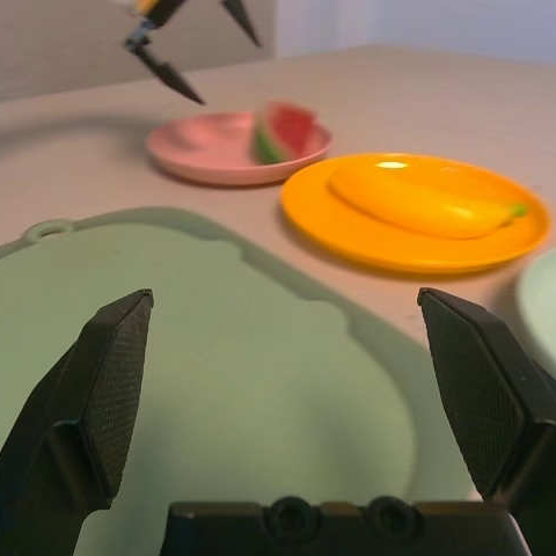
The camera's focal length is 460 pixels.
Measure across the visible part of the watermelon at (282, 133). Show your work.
Real size: about 6.5 cm
Edges: (255, 133), (313, 133)
Size in the image = 313 - 255 = 58 px
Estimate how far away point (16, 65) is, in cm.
77.7
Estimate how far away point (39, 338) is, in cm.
25.3
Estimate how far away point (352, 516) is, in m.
0.061
